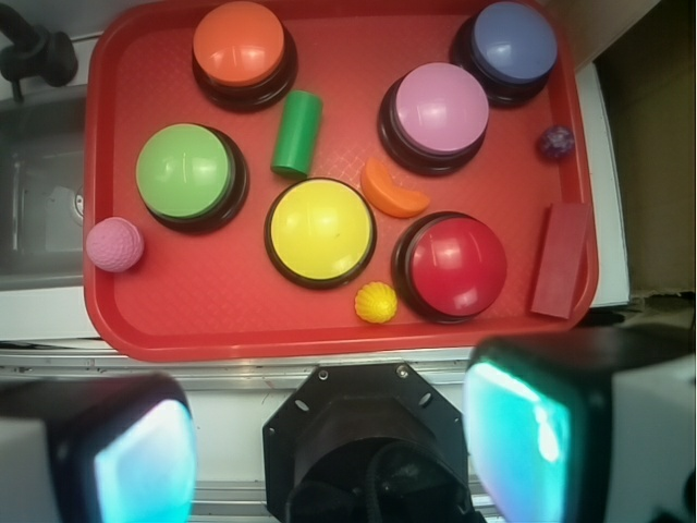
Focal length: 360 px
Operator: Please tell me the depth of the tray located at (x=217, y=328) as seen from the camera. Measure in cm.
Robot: Maybe 28.4 centimetres.
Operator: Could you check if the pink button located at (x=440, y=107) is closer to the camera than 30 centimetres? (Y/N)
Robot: Y
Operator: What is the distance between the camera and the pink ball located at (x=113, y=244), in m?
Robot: Estimated at 0.259 metres.
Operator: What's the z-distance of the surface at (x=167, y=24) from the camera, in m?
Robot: That's 0.292 metres.
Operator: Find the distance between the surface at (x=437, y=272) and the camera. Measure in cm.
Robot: It's 25.3 centimetres away.
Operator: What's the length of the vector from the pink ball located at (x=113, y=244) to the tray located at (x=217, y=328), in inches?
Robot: Roughly 3.9 inches in a straight line.
